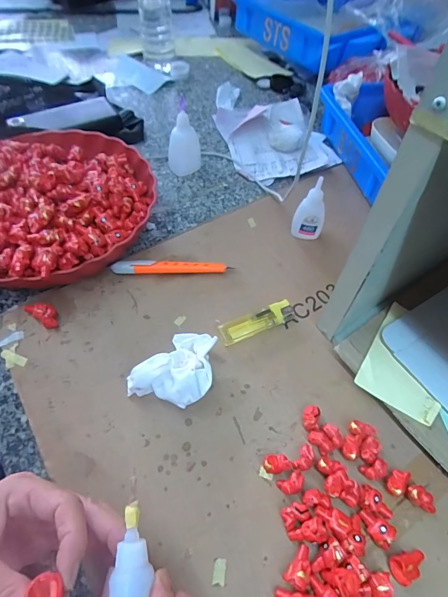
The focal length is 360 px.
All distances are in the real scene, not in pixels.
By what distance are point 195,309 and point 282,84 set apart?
1.653 feet

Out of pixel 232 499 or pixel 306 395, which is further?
pixel 306 395

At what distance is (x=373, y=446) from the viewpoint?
11.64 inches

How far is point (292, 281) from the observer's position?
400 millimetres

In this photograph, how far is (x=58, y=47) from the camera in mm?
748

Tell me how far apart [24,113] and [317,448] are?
23.66 inches

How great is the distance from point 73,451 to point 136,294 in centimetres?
15.8

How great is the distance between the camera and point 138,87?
64.5 cm

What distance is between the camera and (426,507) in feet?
0.896

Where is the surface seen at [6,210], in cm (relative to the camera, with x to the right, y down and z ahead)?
(-22.5, -9.1, 37.7)

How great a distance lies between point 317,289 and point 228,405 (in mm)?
162

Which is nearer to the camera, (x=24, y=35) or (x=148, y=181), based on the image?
(x=148, y=181)

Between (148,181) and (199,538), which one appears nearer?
(199,538)

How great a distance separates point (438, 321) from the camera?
0.354 metres

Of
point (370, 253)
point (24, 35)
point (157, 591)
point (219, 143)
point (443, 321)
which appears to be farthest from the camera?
point (24, 35)

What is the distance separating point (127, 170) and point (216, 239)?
0.480ft

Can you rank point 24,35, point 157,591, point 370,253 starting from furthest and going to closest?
point 24,35 → point 370,253 → point 157,591

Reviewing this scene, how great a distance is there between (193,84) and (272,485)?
658mm

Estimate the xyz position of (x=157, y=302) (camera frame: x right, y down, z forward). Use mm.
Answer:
(-70, 5, 381)

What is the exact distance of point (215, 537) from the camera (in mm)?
266

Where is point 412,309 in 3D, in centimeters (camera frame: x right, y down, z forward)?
(18.5, 1.1, 35.8)

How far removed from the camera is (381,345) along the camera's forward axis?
0.337m

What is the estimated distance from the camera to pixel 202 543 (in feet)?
0.865
